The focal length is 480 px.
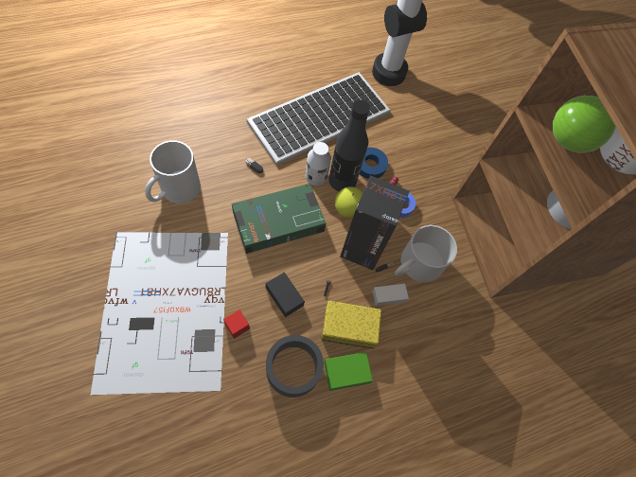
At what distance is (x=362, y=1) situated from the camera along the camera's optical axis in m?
1.26

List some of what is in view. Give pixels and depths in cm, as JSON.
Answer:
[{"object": "bottle", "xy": [318, 164], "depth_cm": 93.7}, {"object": "block", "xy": [347, 371], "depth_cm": 81.9}, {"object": "box", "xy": [285, 294], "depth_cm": 86.6}]

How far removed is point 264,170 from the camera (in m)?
1.01

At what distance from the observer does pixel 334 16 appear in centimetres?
122.4

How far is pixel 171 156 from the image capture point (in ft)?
3.07

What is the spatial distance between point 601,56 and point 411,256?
0.43 meters

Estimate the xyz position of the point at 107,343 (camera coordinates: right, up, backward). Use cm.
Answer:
(-36.2, -18.0, -83.0)

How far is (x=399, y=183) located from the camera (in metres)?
1.02

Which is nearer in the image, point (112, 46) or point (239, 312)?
point (239, 312)

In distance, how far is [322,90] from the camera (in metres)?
1.09

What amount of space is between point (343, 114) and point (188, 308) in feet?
1.75

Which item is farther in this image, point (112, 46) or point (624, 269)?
point (112, 46)

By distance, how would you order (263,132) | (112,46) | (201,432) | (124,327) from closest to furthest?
(201,432) → (124,327) → (263,132) → (112,46)

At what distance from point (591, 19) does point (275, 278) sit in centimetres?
116.5

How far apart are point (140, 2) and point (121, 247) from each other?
661 millimetres

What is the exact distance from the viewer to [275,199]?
3.075 feet

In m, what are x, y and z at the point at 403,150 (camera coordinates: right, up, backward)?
(0.191, 0.195, -1.062)

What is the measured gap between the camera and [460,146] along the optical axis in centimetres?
108.2
